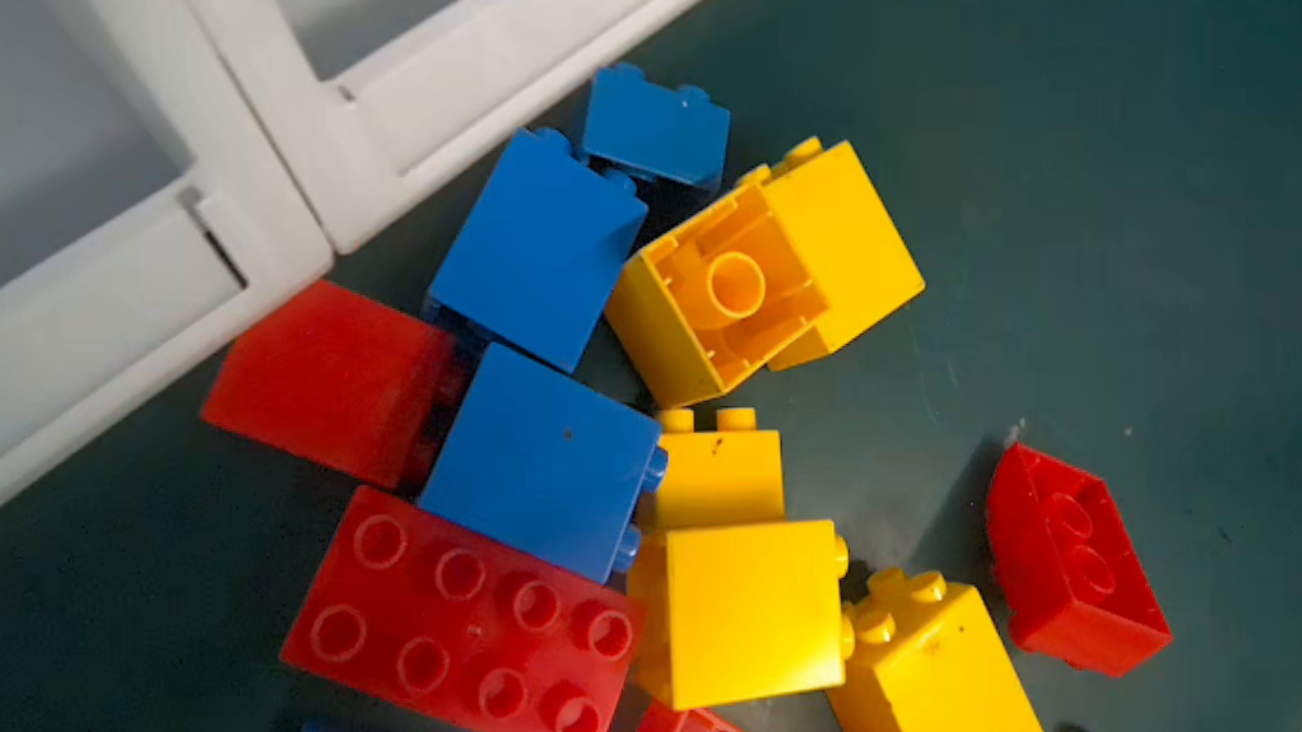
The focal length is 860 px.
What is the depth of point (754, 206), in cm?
18.5
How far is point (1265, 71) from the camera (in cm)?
31.0
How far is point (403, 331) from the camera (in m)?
0.17
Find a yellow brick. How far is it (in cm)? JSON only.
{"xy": [933, 704], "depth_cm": 18.5}
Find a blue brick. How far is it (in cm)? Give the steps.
Position in the image: (550, 461)
Edges: (452, 422), (635, 503)
Size in pixels = sqrt((635 - 452)**2 + (503 - 422)**2) = 200 px
Actual size ~ 3.8 cm
Depth = focal length * actual size / size in pixels = 860 * 3.8 / 200 = 16.3 cm
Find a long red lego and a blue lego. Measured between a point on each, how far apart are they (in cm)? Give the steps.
Long red lego: at (449, 625), depth ~ 16.0 cm
Blue lego: at (542, 248), depth ~ 17.3 cm
Offset across the image ~ 6.7 cm
Depth offset = 17.3 - 16.0 = 1.3 cm
Total distance = sqrt(offset across the image**2 + depth offset**2) = sqrt(6.7**2 + 1.3**2) = 6.8 cm
